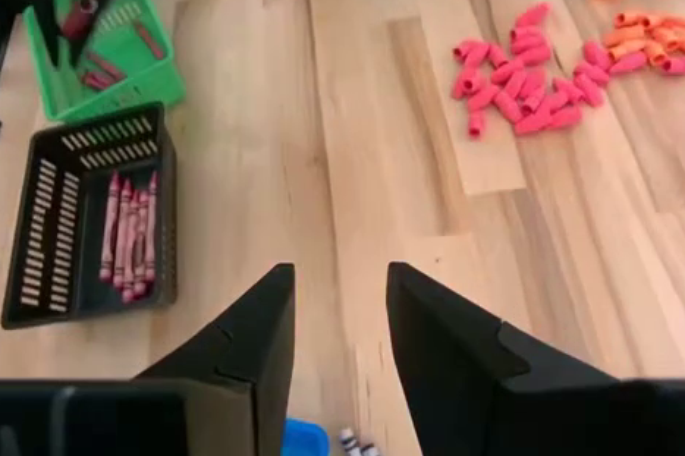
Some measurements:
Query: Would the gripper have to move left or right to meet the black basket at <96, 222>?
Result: I'd say left.
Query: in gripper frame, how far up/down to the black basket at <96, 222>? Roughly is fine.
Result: It's 10 centimetres down in the gripper's frame.
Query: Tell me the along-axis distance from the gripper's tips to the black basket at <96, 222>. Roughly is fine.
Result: About 26 centimetres, forward only.
